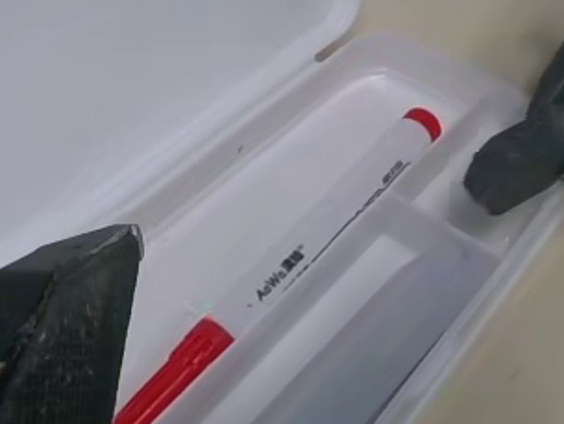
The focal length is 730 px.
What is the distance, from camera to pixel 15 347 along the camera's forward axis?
0.068 metres

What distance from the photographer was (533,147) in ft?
0.608

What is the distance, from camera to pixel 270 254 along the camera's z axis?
20.7cm

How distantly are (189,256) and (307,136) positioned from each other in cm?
5.7

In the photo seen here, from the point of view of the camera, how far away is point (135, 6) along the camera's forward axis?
0.200 meters

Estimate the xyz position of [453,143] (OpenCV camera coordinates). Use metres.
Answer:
(0.055, -0.022, 0.231)

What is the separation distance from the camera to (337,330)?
19.2 centimetres

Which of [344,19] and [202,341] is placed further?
[344,19]

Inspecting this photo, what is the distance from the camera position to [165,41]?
0.210 metres

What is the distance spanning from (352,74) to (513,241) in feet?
0.269

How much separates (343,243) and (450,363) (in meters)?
0.045

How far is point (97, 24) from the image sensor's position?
19.3 centimetres

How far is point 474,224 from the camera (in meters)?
0.213

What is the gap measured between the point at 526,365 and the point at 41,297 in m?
0.145

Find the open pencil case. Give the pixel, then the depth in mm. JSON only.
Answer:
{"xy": [73, 17], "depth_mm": 187}

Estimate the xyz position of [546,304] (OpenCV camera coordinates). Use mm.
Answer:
(73, 25, 197)
